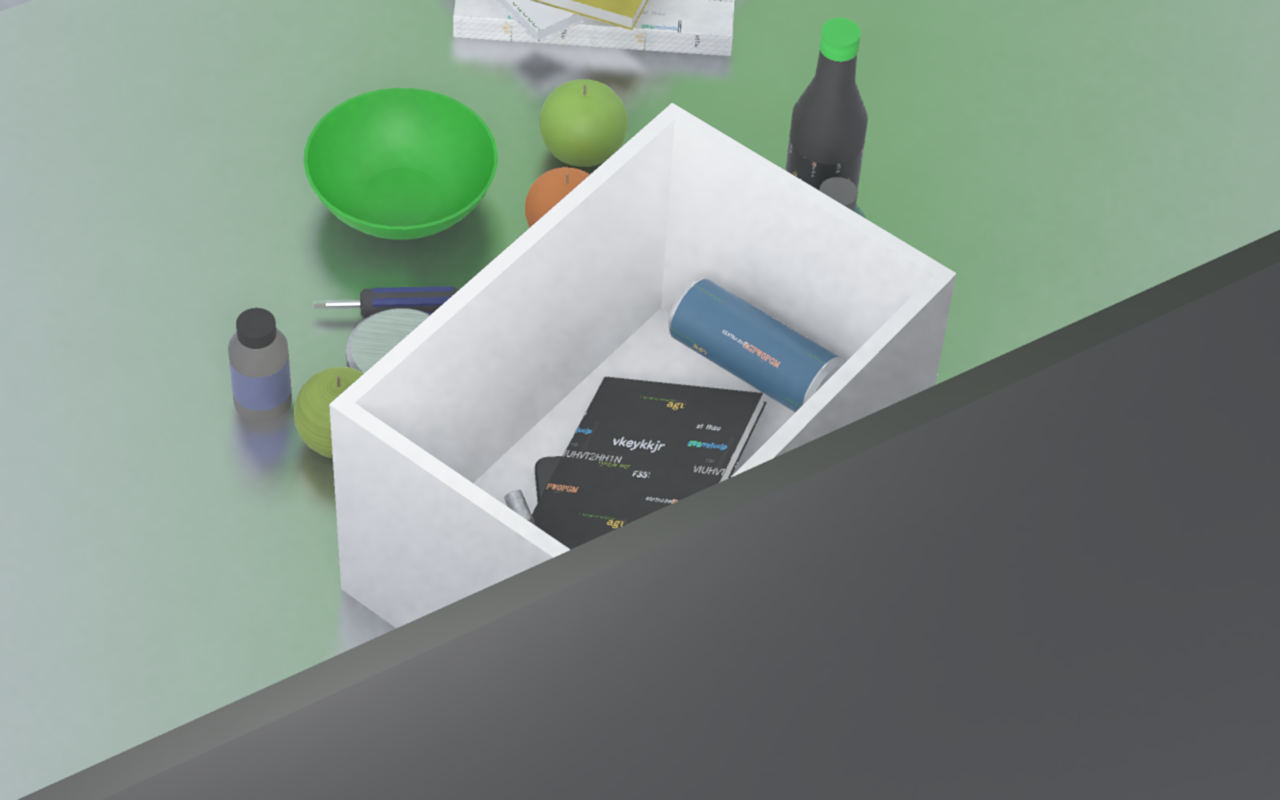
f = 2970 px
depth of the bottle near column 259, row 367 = 2.25 metres
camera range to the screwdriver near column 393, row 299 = 2.36 metres
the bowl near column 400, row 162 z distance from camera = 2.47 metres
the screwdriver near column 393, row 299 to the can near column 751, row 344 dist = 0.31 metres
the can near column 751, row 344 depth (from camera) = 2.23 metres
